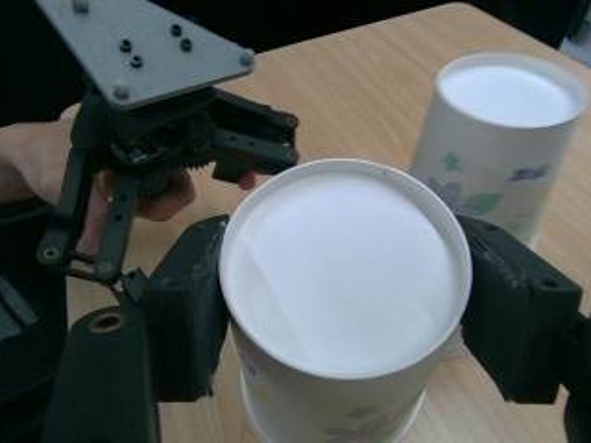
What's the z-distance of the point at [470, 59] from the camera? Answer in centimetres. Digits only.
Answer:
16.3
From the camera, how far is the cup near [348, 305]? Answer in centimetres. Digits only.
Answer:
7.5
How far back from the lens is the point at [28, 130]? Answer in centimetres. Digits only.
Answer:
25.2
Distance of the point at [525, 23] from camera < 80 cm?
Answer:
No
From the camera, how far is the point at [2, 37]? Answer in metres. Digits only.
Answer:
0.804
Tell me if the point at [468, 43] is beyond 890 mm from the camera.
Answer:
No
